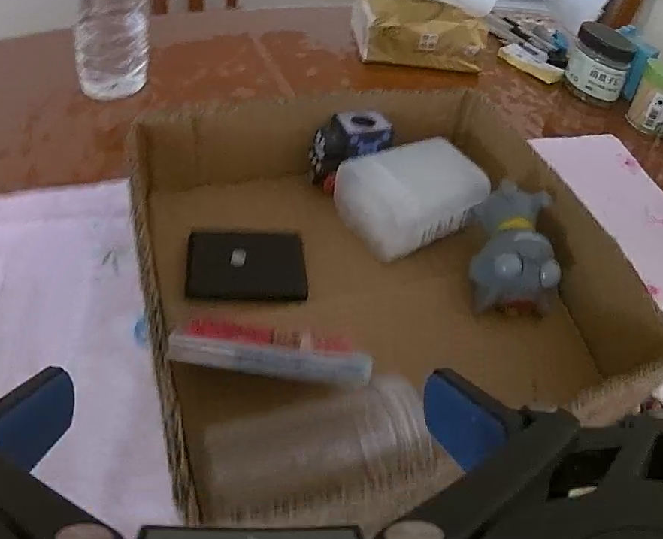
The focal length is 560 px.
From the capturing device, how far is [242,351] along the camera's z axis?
0.847 feet

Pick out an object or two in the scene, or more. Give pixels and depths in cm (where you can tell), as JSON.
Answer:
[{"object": "cardboard box", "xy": [625, 331], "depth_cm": 28.4}, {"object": "clear jar", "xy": [316, 436]}, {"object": "white container", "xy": [407, 195], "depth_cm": 32.1}, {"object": "black flat case", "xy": [249, 267], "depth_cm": 30.8}, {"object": "dark cube", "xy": [350, 139], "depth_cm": 34.6}, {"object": "red card box", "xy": [267, 346], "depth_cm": 26.3}]

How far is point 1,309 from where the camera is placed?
282 millimetres

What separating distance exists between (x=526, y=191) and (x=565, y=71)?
319 mm

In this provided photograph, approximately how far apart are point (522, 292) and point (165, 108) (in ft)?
1.05

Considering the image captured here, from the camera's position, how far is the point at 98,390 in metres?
0.26

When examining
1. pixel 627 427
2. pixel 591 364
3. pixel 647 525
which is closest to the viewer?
pixel 647 525

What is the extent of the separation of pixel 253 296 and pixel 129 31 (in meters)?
0.27

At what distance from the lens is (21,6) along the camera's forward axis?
982 mm

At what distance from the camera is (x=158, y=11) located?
1.08 metres

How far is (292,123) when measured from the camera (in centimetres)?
35.4

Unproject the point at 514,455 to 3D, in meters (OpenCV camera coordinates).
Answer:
(0.030, 0.030, 0.083)

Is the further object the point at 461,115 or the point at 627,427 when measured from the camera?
the point at 461,115

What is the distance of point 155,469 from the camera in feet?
0.80

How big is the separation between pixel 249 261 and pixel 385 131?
0.12 metres

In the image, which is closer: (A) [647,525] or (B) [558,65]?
(A) [647,525]

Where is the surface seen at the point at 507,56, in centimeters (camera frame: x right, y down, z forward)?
(21.2, -24.3, 59.6)

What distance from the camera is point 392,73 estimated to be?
0.54m
